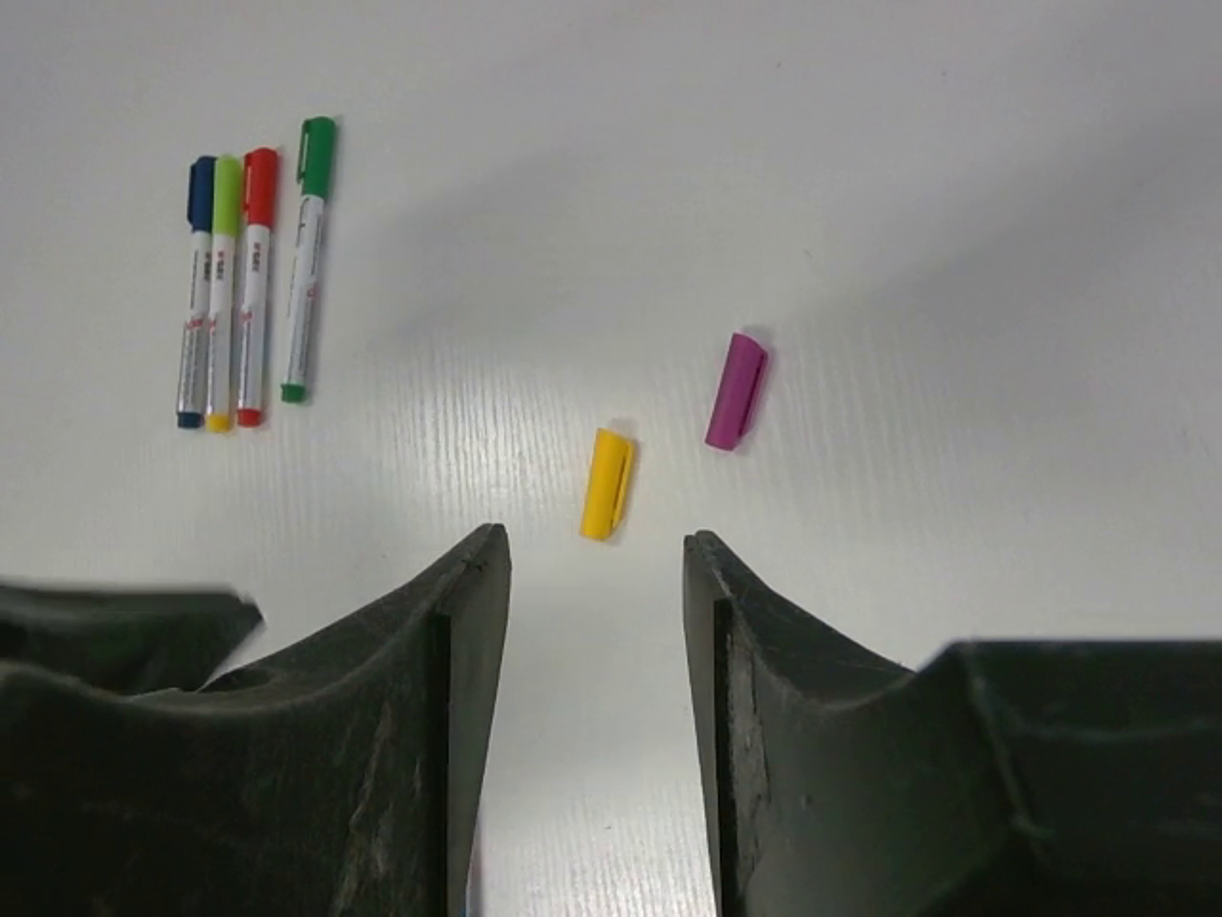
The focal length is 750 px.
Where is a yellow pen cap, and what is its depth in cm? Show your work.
Location: (613, 449)
Edge pixels: (599, 540), (616, 434)
Span in pixels = √((616 − 599)² + (540 − 434)²) = 107 px
Physical span ≈ 4.0 cm
Depth = focal length × physical span ÷ span in pixels = 750 × 4.0 ÷ 107 = 28.0 cm
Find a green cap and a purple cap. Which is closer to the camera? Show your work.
Green cap: pixel (316, 153), depth ≈ 35.9 cm
Purple cap: pixel (749, 358), depth ≈ 27.2 cm
Depths: 27.2 < 35.9
Answer: purple cap
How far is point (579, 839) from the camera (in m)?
0.276
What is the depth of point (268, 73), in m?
0.387
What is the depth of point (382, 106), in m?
0.358
